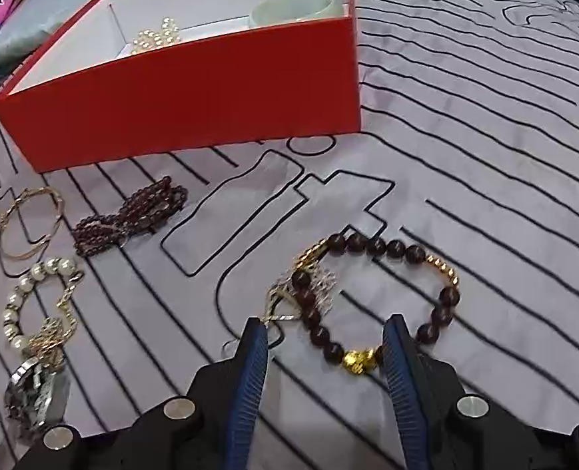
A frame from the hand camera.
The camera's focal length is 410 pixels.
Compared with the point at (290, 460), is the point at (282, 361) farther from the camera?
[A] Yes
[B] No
A

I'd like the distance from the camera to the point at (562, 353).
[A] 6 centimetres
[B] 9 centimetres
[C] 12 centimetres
C

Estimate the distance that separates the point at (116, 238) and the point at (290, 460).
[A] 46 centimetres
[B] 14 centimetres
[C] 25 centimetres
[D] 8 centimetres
B

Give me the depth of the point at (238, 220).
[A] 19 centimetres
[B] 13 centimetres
A

